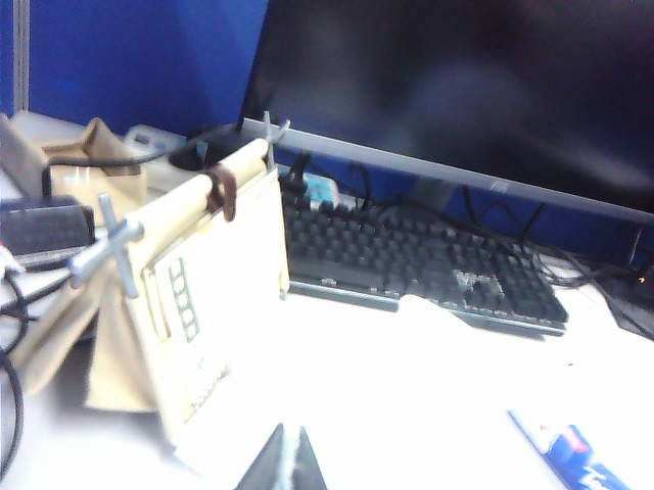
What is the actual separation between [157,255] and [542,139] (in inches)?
17.33

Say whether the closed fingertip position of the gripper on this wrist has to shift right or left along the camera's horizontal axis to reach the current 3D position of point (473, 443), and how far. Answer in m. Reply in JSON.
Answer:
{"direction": "right", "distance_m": 0.127}

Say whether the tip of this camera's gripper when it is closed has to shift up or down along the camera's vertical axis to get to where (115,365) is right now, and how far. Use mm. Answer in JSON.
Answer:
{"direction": "down", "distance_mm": 30}

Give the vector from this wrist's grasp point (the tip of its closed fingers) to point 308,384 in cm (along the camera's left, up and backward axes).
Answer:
(1.4, -7.8, -29.4)

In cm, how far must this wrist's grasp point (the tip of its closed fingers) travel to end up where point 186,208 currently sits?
20.7

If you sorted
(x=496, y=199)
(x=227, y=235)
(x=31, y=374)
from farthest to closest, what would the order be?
(x=496, y=199) > (x=227, y=235) > (x=31, y=374)

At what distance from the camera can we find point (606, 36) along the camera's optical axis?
469 millimetres

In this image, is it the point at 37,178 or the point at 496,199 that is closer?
the point at 37,178

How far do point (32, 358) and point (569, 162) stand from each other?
1.843ft

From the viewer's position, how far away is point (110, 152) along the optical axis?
0.50 meters

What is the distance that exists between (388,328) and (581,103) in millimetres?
324

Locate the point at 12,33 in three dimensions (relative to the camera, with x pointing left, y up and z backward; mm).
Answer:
(361, 239, -516)

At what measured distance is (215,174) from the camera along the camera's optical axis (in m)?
0.30

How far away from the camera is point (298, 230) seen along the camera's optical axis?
504mm

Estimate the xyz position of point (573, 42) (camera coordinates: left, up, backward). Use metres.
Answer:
(-0.236, 0.203, -0.463)

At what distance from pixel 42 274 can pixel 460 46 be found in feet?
1.36

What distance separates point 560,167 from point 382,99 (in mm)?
255

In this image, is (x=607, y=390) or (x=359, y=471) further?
(x=607, y=390)

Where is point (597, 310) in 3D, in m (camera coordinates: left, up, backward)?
(-0.386, -0.096, -0.689)

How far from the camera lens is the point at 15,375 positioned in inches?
11.46

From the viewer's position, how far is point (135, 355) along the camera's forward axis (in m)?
0.26

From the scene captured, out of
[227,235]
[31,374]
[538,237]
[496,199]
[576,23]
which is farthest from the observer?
[538,237]

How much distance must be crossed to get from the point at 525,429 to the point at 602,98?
0.36 m

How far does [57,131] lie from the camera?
0.56 m

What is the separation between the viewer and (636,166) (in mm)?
591

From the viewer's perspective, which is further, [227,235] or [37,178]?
[37,178]

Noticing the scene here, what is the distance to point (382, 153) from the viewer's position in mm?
472
